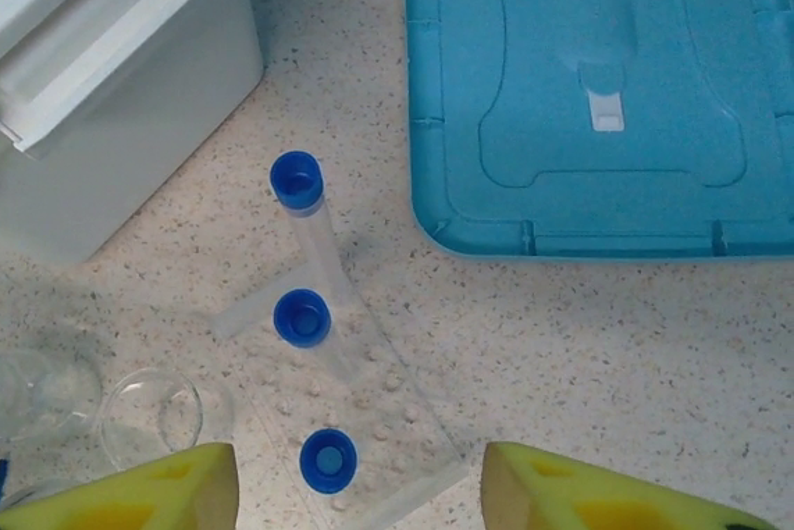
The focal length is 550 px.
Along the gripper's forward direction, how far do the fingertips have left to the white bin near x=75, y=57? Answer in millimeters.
Estimated 153 mm.
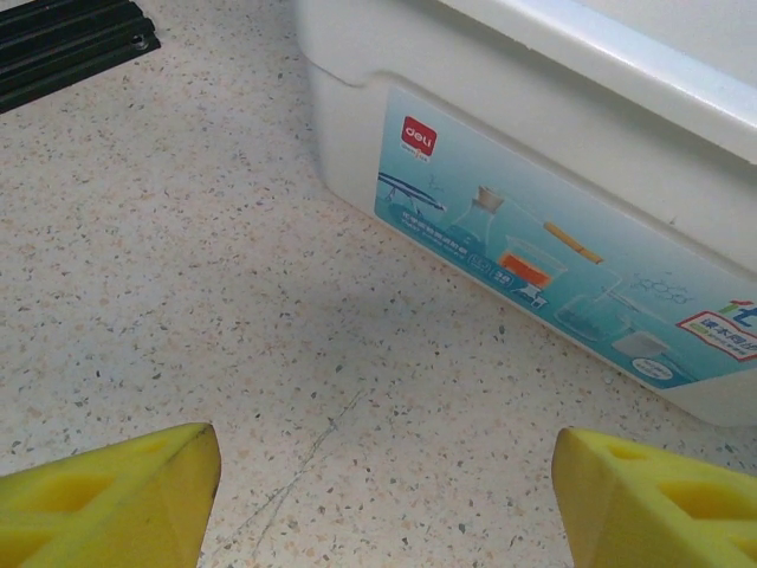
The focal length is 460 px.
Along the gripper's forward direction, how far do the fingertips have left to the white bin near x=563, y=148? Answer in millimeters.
Estimated 92 mm.
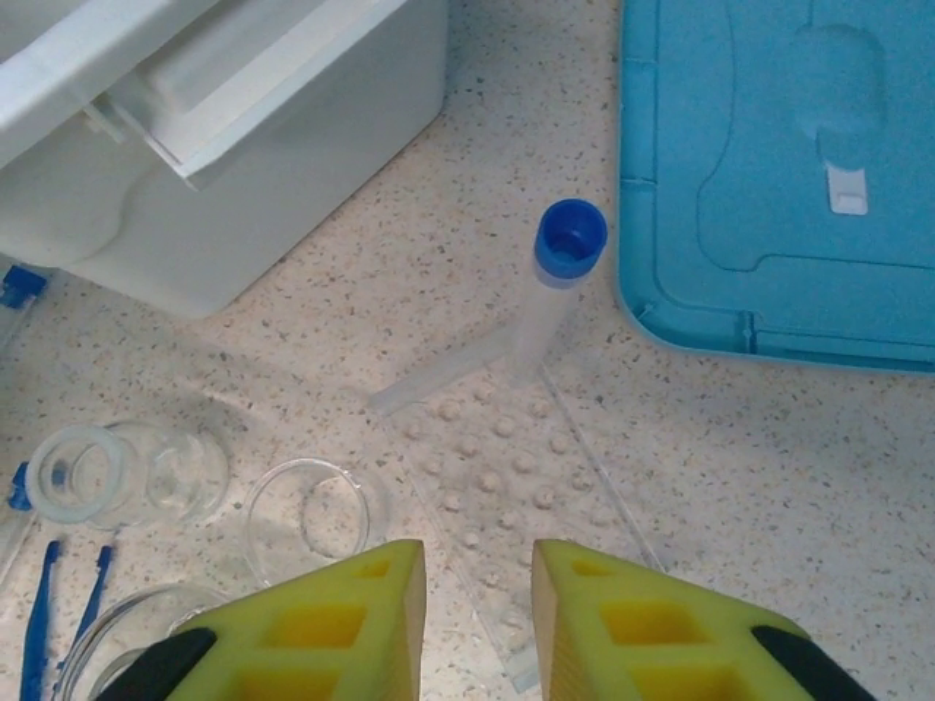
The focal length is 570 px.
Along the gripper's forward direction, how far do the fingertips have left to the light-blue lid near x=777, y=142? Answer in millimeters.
Estimated 258 mm.
